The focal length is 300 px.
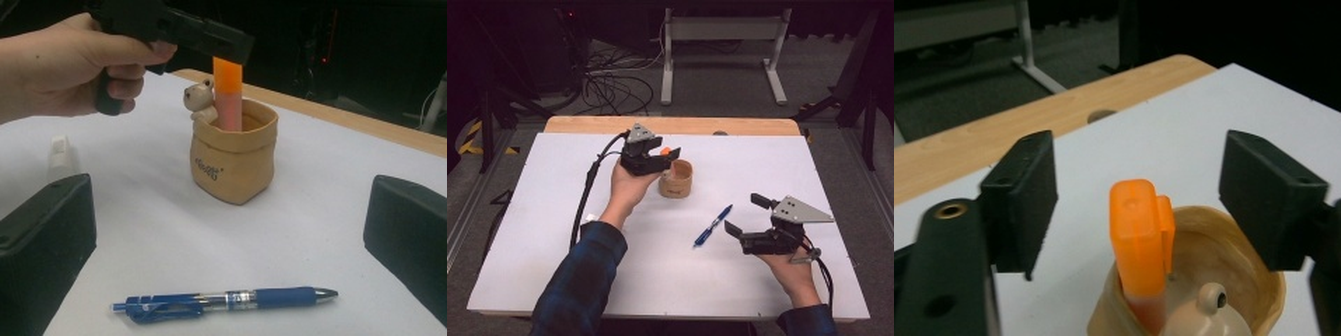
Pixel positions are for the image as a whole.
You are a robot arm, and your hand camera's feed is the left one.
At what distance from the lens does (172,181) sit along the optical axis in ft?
1.054

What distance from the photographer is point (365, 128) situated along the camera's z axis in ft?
1.525

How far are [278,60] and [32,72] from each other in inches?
57.43

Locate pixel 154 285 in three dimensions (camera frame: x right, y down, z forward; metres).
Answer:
(-0.050, 0.085, 0.214)

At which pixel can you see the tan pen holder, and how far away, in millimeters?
(233, 160), 261 millimeters

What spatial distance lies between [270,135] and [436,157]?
22.2 cm

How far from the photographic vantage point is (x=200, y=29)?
0.225 metres

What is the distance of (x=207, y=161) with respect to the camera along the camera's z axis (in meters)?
0.276

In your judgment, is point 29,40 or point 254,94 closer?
point 29,40

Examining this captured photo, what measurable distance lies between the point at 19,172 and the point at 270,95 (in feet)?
1.399

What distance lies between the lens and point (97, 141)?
0.393 meters

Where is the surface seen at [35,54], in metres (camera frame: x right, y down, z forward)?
(-0.139, -0.084, 0.212)

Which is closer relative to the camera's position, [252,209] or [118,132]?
[252,209]

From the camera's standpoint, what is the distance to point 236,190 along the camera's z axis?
278 millimetres

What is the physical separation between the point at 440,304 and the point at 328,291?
0.141 metres

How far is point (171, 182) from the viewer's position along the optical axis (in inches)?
12.58

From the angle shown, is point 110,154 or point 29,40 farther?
point 110,154

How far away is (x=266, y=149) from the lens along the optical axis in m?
0.270
